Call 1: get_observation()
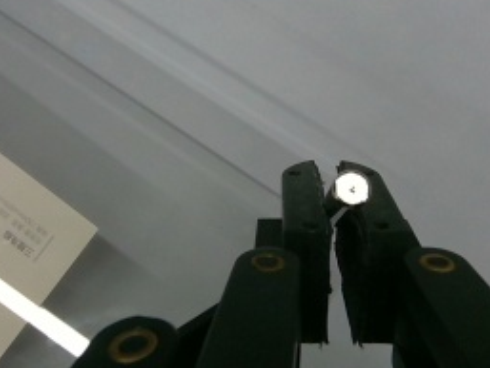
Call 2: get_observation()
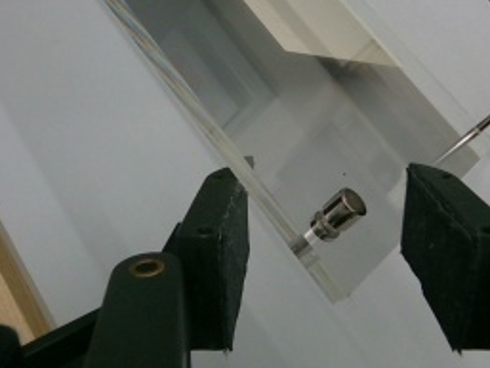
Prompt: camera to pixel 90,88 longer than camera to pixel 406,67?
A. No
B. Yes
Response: A. No

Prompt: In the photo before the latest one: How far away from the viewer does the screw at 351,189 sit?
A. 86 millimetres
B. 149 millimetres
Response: A. 86 millimetres

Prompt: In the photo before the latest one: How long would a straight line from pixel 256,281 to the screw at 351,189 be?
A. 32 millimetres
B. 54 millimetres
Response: A. 32 millimetres

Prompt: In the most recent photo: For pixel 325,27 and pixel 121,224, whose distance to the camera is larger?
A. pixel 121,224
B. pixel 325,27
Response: B. pixel 325,27

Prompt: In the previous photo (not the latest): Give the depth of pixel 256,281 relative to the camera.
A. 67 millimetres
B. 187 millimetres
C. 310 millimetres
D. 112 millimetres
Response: A. 67 millimetres

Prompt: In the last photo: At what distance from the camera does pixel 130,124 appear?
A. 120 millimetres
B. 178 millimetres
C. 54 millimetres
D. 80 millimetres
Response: B. 178 millimetres

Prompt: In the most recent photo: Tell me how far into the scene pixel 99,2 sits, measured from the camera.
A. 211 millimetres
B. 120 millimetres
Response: A. 211 millimetres

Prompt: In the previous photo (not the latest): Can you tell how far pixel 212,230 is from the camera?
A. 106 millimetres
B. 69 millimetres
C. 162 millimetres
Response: C. 162 millimetres

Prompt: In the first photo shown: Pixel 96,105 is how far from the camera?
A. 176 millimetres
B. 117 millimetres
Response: A. 176 millimetres

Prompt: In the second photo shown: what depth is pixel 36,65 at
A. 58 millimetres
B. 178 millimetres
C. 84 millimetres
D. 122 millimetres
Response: B. 178 millimetres

